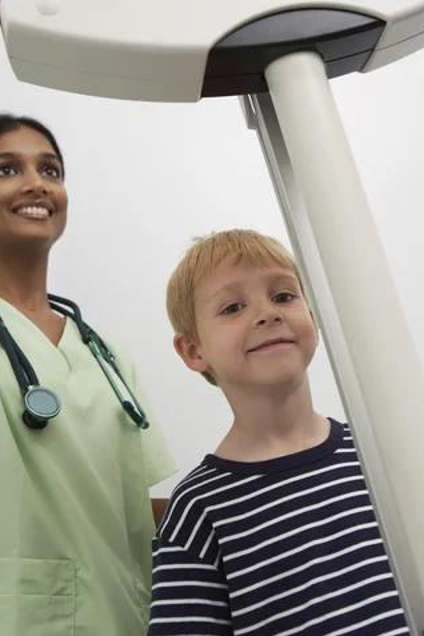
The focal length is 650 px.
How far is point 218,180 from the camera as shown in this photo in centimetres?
100

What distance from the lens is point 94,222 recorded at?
98cm

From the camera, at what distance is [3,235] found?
77cm

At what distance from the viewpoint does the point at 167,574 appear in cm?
56

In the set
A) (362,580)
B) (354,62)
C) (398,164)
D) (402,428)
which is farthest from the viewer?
(398,164)

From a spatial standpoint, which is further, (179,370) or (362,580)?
(179,370)

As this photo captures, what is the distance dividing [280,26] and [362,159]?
1.82 ft

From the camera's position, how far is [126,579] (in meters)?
0.63

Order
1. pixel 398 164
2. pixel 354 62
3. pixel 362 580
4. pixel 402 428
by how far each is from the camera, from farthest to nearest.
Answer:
pixel 398 164 > pixel 362 580 > pixel 354 62 > pixel 402 428

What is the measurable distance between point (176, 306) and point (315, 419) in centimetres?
19

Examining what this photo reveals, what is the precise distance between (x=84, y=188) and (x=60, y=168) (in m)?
0.14

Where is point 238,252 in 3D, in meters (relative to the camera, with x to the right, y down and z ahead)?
(0.03, -0.07, 0.66)

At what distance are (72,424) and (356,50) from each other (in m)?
0.44

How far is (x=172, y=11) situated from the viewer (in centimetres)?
39

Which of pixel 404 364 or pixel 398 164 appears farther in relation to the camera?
pixel 398 164

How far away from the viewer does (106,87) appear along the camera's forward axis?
1.35 feet

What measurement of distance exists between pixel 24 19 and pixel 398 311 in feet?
0.90

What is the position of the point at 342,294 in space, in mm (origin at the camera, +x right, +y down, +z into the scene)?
(71, -13, 356)

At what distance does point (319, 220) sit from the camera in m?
0.37

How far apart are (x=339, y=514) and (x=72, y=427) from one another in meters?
0.27

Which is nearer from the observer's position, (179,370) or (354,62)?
(354,62)

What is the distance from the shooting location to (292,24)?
40 cm

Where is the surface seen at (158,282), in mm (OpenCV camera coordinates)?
(-79, -53, 945)
